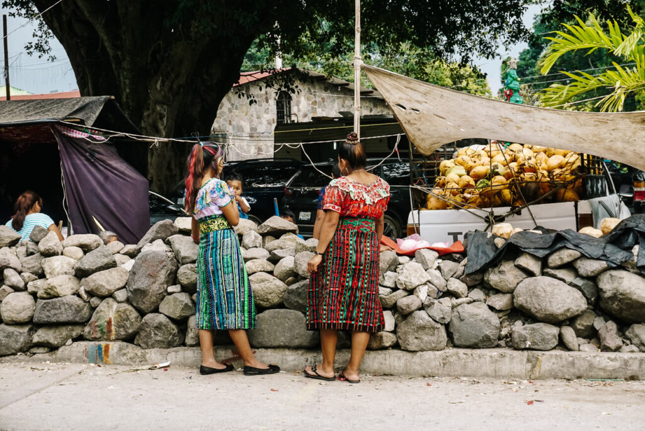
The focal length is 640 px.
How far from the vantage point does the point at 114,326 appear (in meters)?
5.28

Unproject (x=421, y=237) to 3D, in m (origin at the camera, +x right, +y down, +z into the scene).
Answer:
(1.04, 0.23, 6.67)

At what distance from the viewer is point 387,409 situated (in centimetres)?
399

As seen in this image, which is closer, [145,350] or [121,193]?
[145,350]

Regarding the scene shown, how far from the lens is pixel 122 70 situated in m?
11.2

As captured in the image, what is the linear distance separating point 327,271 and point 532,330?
1607mm

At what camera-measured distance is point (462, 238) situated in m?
6.68

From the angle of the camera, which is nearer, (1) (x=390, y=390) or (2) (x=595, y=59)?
(1) (x=390, y=390)

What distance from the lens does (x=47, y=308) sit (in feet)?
17.6

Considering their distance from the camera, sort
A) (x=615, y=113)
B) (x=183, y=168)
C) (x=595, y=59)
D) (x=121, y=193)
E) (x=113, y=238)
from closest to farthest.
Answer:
(x=615, y=113)
(x=113, y=238)
(x=121, y=193)
(x=183, y=168)
(x=595, y=59)

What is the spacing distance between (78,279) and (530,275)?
149 inches

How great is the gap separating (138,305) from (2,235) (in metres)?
1.72

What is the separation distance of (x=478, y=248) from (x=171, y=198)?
717cm

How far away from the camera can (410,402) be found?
414 centimetres

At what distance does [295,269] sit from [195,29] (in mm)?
6584

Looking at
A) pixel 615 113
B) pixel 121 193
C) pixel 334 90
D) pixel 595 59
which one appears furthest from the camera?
pixel 595 59

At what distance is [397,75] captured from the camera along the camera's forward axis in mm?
5625

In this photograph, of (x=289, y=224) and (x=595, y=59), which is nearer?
(x=289, y=224)

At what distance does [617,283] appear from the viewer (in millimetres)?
4660

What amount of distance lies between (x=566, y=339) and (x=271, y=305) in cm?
226

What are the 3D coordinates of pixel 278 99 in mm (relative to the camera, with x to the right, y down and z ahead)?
(-1631, -4256, 23359)

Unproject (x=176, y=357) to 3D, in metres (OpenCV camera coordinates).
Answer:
(-1.19, 1.15, 5.16)

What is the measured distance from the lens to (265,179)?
11.2 meters
